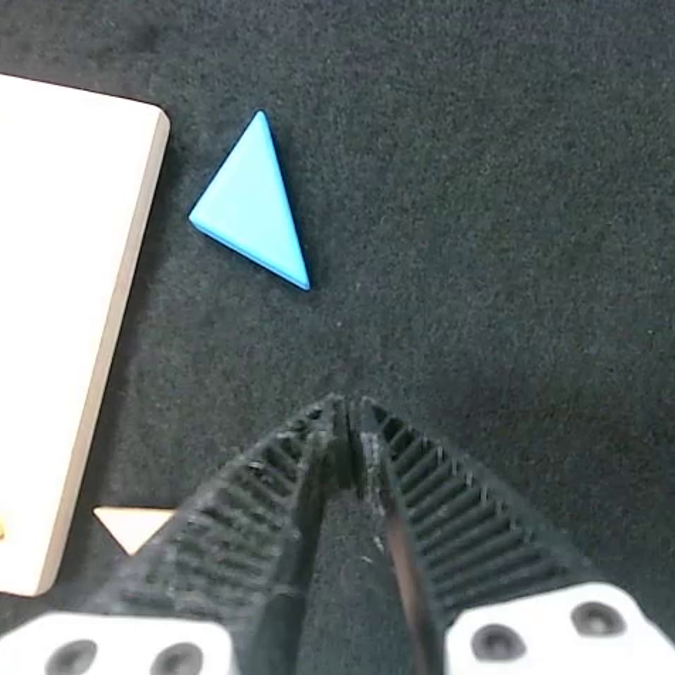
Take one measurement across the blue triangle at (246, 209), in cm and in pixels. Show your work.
True size ≈ 2.5 cm
Edge pixels: (191, 224), (289, 199)
Size in the image = √((289 − 191)² + (224 − 199)²) = 101 px
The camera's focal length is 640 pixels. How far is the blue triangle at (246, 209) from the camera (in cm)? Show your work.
Distance = focal length × true size / size in the image = 640 × 2.5 / 101 = 15.8 cm
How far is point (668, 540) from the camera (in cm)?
16.0
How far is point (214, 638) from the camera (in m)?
0.07
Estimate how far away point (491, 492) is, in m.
0.10
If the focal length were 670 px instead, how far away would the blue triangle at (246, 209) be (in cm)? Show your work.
Distance = focal length × true size / size in the image = 670 × 2.5 / 101 = 16.6 cm
